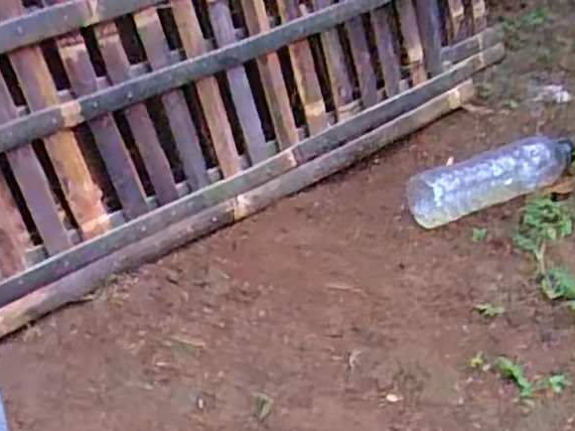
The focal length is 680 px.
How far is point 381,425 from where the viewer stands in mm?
593

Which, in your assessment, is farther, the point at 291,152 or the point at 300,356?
the point at 291,152

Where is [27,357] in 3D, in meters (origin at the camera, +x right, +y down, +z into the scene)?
(-0.279, 0.152, 0.730)

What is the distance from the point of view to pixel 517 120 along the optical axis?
1.006 metres

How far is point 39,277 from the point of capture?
0.748 m

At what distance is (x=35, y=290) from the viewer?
73.6cm

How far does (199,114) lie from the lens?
828 millimetres

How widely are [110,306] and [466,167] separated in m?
0.439

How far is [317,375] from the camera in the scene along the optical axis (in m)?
0.643

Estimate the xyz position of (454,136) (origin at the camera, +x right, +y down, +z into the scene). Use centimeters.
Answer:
(24.0, -11.4, 98.4)

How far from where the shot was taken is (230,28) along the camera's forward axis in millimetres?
868

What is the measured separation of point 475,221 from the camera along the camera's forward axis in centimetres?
81.8

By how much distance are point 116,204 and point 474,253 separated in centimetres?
41.2

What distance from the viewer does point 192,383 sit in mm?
663

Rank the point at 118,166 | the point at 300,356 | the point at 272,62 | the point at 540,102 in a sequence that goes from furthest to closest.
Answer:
the point at 540,102 → the point at 272,62 → the point at 118,166 → the point at 300,356

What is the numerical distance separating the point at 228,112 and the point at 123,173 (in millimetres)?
154

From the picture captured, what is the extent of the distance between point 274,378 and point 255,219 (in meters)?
0.258

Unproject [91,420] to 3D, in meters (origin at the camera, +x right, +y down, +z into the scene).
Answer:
(-0.183, 0.192, 0.638)

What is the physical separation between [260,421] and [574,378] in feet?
0.952

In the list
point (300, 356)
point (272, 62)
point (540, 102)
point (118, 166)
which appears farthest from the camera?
point (540, 102)

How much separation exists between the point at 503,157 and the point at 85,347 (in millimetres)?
527

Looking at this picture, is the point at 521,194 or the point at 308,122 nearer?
the point at 521,194
